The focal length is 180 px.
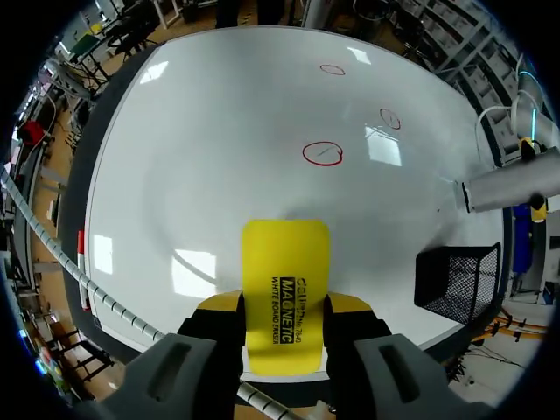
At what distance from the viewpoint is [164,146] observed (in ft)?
0.58

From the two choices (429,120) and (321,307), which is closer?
(321,307)

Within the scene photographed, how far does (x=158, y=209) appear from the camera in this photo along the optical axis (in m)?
0.17

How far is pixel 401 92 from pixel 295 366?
1.261ft

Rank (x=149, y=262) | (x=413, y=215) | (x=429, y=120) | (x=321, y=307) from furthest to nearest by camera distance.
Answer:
(x=429, y=120), (x=413, y=215), (x=149, y=262), (x=321, y=307)

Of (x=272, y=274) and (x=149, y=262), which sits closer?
(x=272, y=274)

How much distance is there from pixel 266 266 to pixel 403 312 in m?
0.20

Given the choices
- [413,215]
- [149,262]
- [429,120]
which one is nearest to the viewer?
[149,262]

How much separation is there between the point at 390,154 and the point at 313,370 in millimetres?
237

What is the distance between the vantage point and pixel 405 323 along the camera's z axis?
0.17m

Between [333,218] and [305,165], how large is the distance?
0.06 meters

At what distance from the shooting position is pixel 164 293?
159mm

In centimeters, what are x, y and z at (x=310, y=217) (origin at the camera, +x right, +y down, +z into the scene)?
(2.5, 0.3, 17.9)

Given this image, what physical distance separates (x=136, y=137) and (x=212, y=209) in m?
0.17

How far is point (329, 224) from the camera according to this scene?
0.18 meters

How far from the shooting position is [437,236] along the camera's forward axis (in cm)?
18.7

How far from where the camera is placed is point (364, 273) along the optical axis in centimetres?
17.6

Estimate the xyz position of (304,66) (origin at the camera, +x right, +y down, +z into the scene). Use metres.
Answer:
(0.030, -0.220, 0.207)

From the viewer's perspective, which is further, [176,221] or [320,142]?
[320,142]

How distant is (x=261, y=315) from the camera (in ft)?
0.30

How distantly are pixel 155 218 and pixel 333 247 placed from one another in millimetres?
194

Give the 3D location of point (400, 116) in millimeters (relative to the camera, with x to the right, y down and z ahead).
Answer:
(172, -146, 207)

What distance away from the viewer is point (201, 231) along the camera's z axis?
0.17 meters
